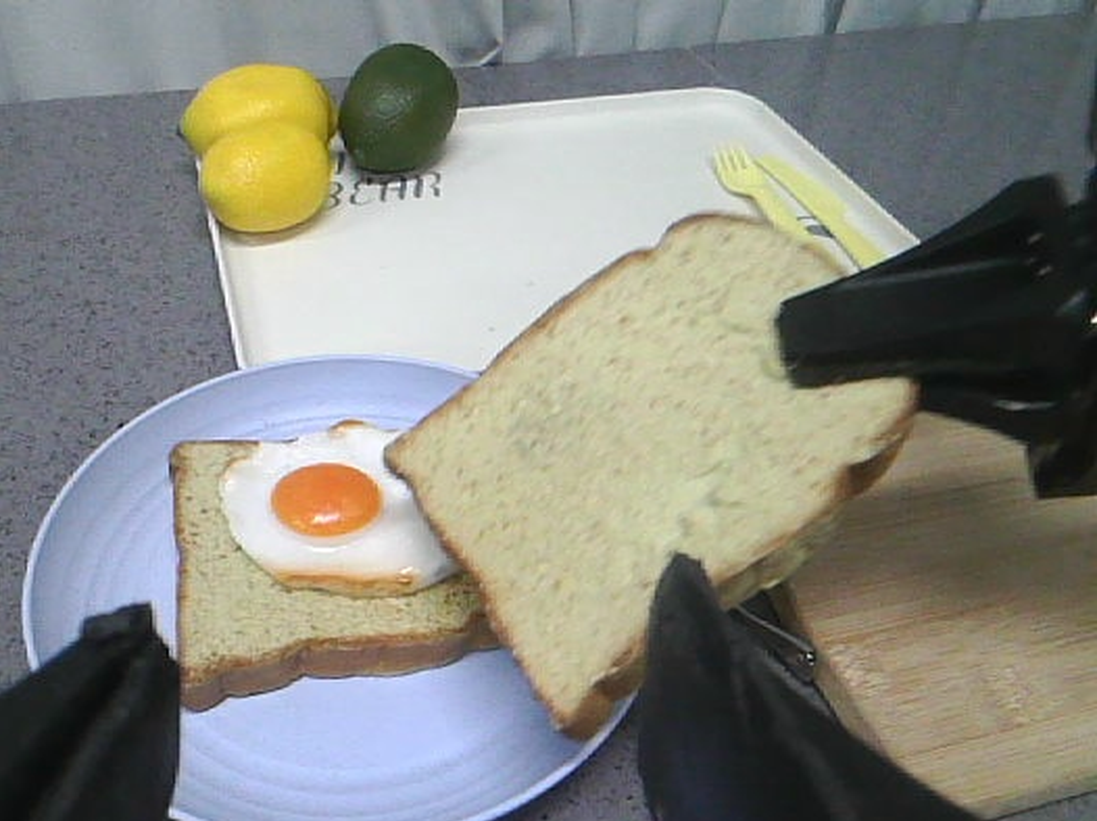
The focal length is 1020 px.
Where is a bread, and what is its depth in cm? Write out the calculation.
Pixel: (641, 432)
Edges: (546, 311), (766, 584)
Span in the image = √((766 − 546)² + (584 − 311)²) = 351 px
Actual span ≈ 10.6 cm
Distance = focal length × actual span ÷ span in the image = 1020 × 10.6 ÷ 351 = 30.8 cm
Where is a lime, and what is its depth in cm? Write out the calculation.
Pixel: (399, 103)
Edges: (371, 170), (425, 48)
Span in the image = √((425 − 371)² + (170 − 48)²) = 133 px
Actual span ≈ 7.7 cm
Distance = focal length × actual span ÷ span in the image = 1020 × 7.7 ÷ 133 = 59.1 cm
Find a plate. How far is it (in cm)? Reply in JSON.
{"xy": [353, 765], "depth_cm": 33.8}
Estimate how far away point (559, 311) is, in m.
0.32
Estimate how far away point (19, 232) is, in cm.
57.6
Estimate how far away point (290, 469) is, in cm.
39.6
